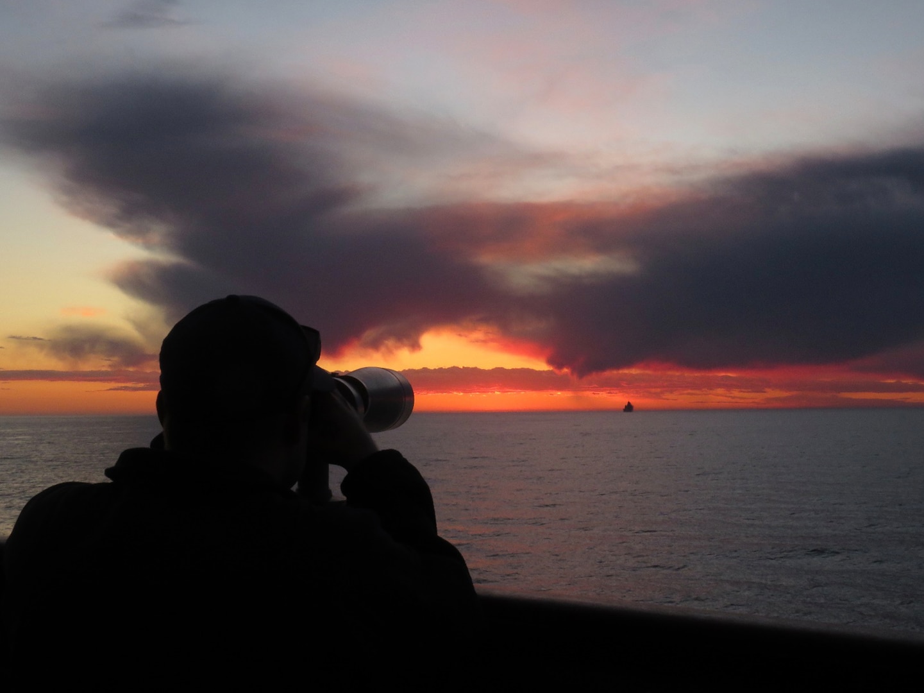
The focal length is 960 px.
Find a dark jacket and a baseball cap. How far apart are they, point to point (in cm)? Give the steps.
Dark jacket: pixel (234, 578), depth ≈ 103.9 cm
Baseball cap: pixel (239, 360), depth ≈ 111.2 cm
Difference in the image plane ≈ 23.6 cm
Depth difference = 111.2 - 103.9 = 7.3 cm
Total distance = √(difference in the image plane² + depth difference²) = √(23.6² + 7.3²) = 24.7 cm
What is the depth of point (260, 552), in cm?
104.8
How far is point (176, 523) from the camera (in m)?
1.05
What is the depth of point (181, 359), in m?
1.11
